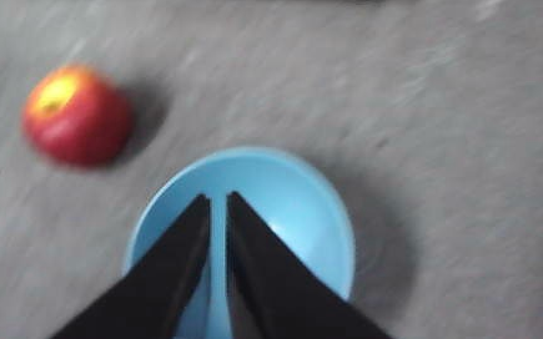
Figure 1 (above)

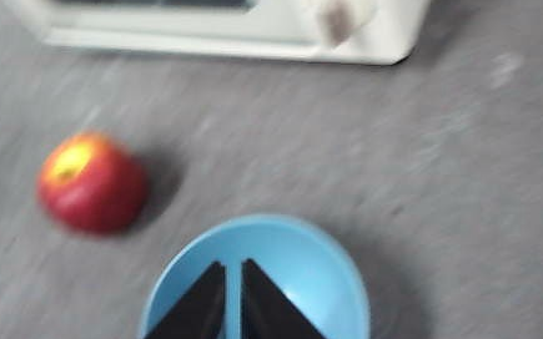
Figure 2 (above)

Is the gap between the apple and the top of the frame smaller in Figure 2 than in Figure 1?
no
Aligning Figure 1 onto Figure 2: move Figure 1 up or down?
down
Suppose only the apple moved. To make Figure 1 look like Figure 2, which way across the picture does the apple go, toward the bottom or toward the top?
toward the bottom
